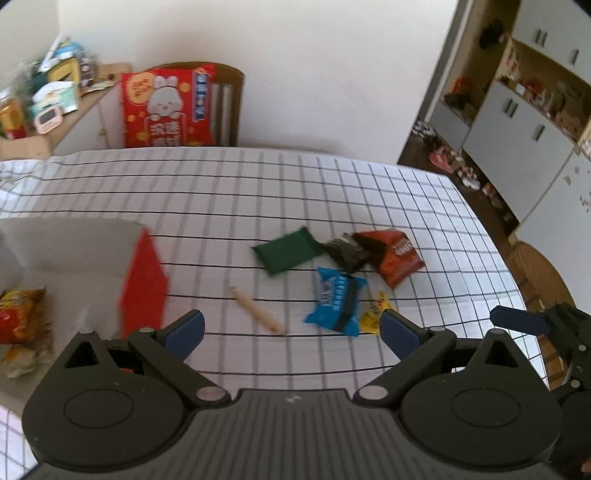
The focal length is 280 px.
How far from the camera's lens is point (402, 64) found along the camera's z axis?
2.980ft

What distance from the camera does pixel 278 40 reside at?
818 millimetres

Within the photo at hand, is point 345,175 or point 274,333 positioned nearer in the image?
point 274,333

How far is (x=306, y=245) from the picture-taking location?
38.6 cm

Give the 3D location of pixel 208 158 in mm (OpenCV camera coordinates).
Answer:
(-160, -167, 491)

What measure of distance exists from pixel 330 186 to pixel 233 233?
20.1cm

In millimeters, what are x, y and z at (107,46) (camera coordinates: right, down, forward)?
(-724, -781, 676)

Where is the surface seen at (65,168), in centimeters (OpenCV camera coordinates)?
(-48.6, -16.6, 42.5)

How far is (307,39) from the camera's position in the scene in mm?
822

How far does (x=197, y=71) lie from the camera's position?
80.0cm

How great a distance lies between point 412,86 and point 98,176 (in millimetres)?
1210

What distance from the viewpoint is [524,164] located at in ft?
4.807

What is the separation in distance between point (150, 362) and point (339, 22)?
44.59 inches

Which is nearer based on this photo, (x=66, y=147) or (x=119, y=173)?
(x=119, y=173)

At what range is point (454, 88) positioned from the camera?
2203mm

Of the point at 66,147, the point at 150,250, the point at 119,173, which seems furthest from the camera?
the point at 66,147

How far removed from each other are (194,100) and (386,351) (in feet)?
3.161

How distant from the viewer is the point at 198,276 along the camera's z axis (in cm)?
33.9

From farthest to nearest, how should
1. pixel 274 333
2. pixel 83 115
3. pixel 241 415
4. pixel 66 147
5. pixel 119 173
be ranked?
pixel 83 115, pixel 66 147, pixel 119 173, pixel 274 333, pixel 241 415

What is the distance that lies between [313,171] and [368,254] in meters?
0.216

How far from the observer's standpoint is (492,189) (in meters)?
1.914

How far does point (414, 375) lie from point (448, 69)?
3.126 metres

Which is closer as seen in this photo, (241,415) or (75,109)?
(241,415)
